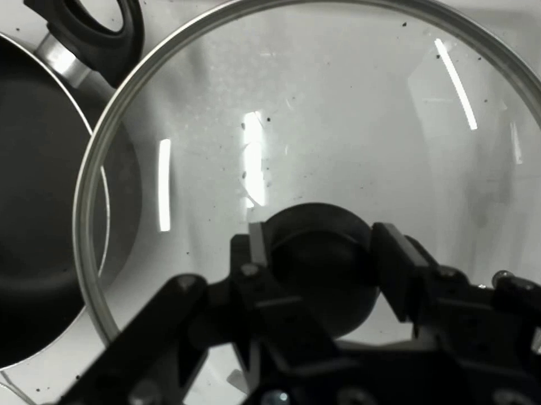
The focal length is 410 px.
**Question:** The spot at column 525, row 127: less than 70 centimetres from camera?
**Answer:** Yes

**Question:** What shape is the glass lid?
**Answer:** Round

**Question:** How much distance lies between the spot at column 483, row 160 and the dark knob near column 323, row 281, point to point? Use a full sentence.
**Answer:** The dark knob near column 323, row 281 lies at a distance from the spot at column 483, row 160 of about 24.7 centimetres.

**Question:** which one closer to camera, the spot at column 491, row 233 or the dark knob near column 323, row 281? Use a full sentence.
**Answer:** Between the dark knob near column 323, row 281 and the spot at column 491, row 233, the nearer to the camera turns out to be the dark knob near column 323, row 281.

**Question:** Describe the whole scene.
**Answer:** A large, clear round lid with a metal rim fills most of the view, resting over a pale surface dotted with dark specks. Black gripper parts reach in from the bottom around the lid's dark knob. A dark pan is partly visible on the left, with a black handle at the top left, and bright light reflections show on the glass.

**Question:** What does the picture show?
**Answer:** A robot gripper is positioned at the dark knob of a large glass lid, with part of a dark pan to the left.

